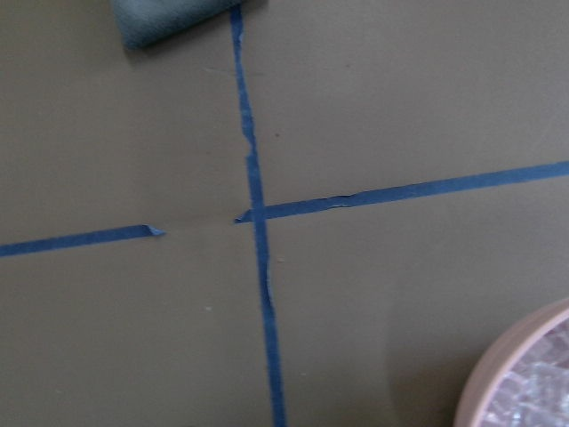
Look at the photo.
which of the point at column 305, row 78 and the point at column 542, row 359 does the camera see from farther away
point at column 305, row 78

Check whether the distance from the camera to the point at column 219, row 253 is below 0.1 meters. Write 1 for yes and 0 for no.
0

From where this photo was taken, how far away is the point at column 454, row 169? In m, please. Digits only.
0.297

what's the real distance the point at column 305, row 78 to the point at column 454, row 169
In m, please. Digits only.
0.129

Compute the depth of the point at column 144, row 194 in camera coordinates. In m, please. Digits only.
0.319

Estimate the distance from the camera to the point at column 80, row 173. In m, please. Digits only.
0.325

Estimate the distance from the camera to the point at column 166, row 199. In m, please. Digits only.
0.316

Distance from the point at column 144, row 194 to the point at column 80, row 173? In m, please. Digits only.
0.056

